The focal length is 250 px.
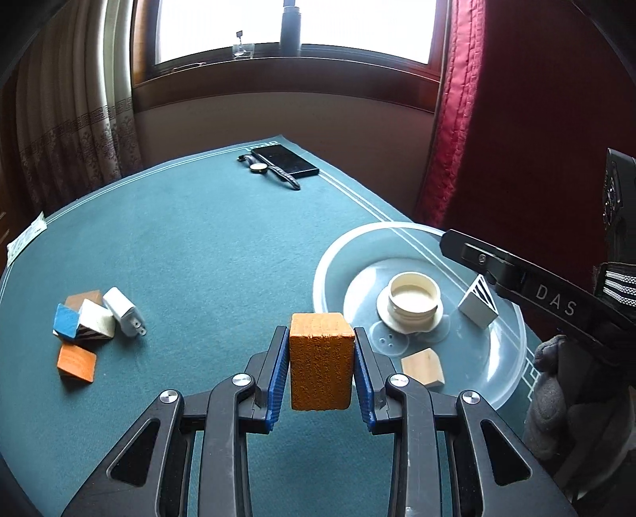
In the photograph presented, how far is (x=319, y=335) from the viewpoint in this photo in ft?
0.334

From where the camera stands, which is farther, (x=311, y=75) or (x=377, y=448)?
(x=311, y=75)

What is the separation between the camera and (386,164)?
724 mm

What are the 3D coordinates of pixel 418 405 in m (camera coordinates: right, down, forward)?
(0.031, 0.042, 0.063)

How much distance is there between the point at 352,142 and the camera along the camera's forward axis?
0.681 m

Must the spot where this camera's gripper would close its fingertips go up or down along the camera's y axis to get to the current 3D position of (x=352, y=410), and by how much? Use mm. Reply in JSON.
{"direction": "down", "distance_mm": 72}

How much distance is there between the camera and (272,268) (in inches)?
10.02

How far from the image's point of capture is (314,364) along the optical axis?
101 millimetres

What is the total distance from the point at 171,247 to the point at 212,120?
1.963 feet

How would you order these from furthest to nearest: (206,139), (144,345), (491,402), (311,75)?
1. (206,139)
2. (311,75)
3. (144,345)
4. (491,402)

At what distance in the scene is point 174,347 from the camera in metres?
0.180

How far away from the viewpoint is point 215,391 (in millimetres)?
68

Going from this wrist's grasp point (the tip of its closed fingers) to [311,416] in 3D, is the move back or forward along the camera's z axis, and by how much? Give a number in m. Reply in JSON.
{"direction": "forward", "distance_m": 0.027}

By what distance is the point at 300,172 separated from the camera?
40.4cm

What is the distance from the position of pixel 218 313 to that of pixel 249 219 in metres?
0.148

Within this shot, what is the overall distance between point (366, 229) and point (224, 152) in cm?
40.6

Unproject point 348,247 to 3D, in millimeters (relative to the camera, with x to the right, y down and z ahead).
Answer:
(31, -23, 247)

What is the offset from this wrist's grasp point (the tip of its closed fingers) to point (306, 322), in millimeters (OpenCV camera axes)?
(-5, -10, -15)

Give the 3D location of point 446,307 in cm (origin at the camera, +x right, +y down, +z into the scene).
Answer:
(14.0, 4.1, 23.7)

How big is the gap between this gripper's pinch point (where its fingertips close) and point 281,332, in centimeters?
2.9

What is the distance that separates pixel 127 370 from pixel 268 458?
143mm

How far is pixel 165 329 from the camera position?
7.45 inches

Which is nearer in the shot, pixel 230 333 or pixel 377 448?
pixel 377 448

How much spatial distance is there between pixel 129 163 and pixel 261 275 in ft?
2.786

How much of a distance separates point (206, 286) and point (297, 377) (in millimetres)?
168

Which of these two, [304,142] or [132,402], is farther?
[304,142]

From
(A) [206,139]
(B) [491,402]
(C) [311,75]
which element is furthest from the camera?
(A) [206,139]
